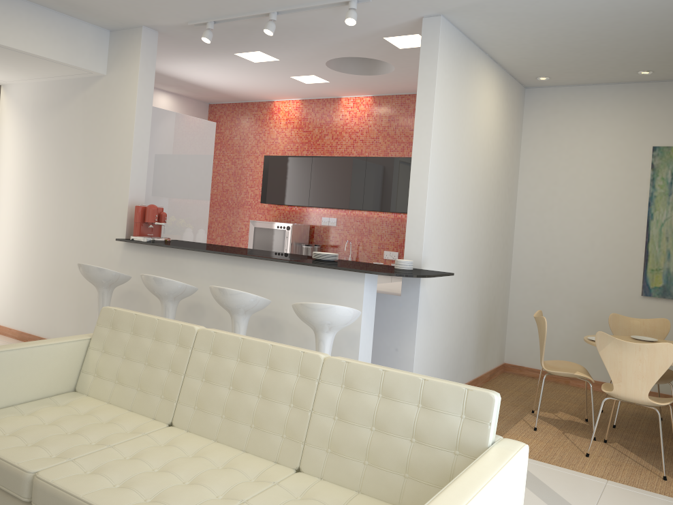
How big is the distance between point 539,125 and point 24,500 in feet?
19.5

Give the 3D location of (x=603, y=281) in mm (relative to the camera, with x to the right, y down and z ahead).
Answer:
(2765, 294, 6305)

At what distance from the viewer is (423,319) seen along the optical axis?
15.8 ft

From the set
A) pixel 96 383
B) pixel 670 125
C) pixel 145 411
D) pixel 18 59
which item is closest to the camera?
pixel 145 411

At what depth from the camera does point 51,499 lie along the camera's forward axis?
92.8 inches

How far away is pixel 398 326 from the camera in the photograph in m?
4.80

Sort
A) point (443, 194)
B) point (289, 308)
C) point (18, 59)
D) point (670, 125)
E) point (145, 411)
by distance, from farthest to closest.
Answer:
1. point (670, 125)
2. point (18, 59)
3. point (443, 194)
4. point (289, 308)
5. point (145, 411)

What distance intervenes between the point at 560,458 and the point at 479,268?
78.6 inches

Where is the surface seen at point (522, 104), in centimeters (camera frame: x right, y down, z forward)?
(208, -165, 665)

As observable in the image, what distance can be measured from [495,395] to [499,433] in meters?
2.66

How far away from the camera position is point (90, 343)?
11.5 ft

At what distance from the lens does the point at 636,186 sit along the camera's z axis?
20.1 feet

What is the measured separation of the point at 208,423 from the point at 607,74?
16.9ft

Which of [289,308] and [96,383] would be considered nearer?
[96,383]

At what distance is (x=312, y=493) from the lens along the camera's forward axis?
2.46 metres

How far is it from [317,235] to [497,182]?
2843 mm

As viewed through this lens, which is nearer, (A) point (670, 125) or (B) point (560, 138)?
(A) point (670, 125)

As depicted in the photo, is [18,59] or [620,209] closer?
[18,59]

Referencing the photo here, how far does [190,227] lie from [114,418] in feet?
11.8

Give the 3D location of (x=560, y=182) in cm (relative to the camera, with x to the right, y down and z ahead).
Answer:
(243, -76, 651)

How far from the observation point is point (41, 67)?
563cm

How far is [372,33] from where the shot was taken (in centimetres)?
518

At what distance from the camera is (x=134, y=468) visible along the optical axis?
2.55 metres
